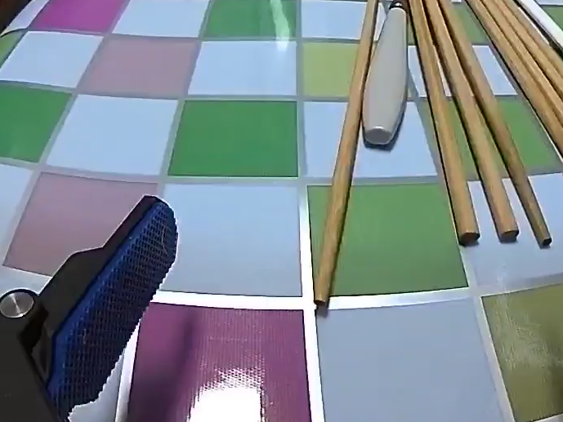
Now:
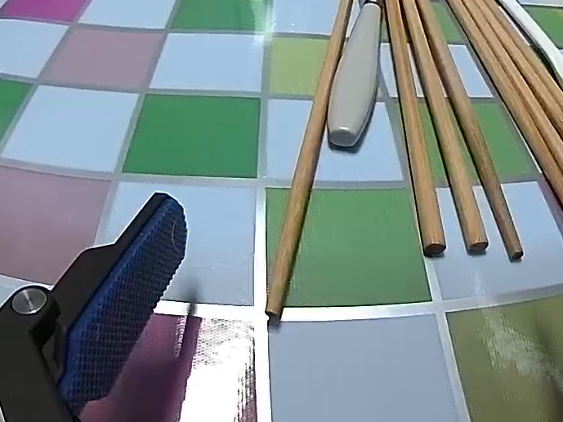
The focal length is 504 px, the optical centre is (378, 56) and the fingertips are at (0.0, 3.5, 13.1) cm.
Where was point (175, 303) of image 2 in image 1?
[223, 296]
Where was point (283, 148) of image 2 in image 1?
[322, 147]
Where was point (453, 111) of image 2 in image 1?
[479, 108]
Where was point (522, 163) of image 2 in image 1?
[547, 156]
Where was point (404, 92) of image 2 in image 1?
[433, 91]
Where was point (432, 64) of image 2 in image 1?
[458, 65]
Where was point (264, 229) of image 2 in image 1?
[308, 224]
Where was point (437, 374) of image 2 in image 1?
[476, 354]
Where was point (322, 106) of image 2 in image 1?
[356, 107]
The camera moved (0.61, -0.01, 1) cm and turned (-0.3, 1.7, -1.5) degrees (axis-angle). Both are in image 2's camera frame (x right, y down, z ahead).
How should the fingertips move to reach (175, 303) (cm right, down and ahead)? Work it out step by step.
Same point in image 1: (223, 296)
Lens distortion: too large to triangulate
Depth ≈ 11.7 cm
Right of the camera ≈ -5.5 cm
Down from the camera ≈ 6.7 cm
From the fingertips = (right, down, depth) - fingertips = (-5.5, 6.7, 11.7) - (0.0, 3.5, 13.1) = (-5.5, 3.2, -1.4) cm
Between the fingers? no
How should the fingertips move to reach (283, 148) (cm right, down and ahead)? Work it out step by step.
Same point in image 1: (322, 147)
Lens distortion: small
Without the rotation = (322, 147) rotated by (0.3, -1.7, 1.5) degrees = (305, 143)
Parallax in x = 305 - 283 = 22 px
Pixels from centre = 305 - 378 = -73 px
Depth = (focal length × move right - pixels from centre × move ahead) / parallax = (504 × 0.61 - (-73) × 1) / 22 = (307.44 - (-73)) / 22 = 380.44 / 22 = 17.3 cm
Right of the camera = (x - centre x) × depth / focal length = (283 - 378) × 17.3 / 504 = -3.3 cm
Down from the camera = (y - centre y) × depth / focal length = (148 - 56) × 17.3 / 504 = 3.2 cm
From the fingertips = (right, down, depth) - fingertips = (-3.3, 3.2, 17.3) - (0.0, 3.5, 13.1) = (-3.3, -0.3, 4.2) cm
Between the fingers? no
